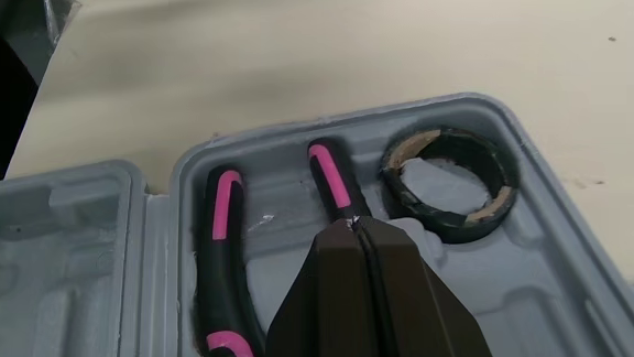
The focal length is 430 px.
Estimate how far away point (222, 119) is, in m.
0.190
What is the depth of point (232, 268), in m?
0.132
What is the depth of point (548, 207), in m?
0.136
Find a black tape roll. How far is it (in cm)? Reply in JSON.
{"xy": [459, 145], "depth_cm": 15.7}
